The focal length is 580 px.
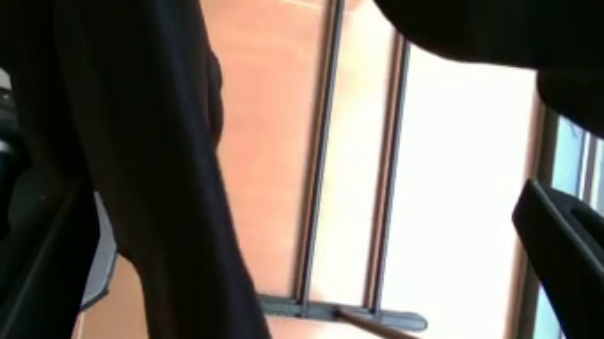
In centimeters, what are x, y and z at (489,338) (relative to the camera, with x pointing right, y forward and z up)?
(41.8, 127.7, -37.8)

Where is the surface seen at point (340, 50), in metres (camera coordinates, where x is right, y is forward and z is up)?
(0.080, 1.294, 0.258)

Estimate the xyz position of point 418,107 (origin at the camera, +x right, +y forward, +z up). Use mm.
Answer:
(253, 1303, 134)

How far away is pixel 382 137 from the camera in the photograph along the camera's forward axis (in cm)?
128.2

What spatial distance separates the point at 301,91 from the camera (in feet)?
4.19

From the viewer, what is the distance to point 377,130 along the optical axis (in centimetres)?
127.9

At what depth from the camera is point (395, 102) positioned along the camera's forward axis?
4.235ft

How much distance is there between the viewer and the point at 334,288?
4.024 feet

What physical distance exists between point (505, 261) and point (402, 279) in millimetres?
247

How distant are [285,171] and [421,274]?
37.6 cm

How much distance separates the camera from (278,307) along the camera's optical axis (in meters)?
1.20

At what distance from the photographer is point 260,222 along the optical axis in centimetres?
122.7

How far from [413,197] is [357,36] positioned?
1.229ft

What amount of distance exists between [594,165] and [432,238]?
1.417 feet

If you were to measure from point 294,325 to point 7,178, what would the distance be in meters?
0.65

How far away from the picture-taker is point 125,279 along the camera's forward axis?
1.16m

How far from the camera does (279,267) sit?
1224 mm

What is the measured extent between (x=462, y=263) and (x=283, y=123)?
50.4 cm
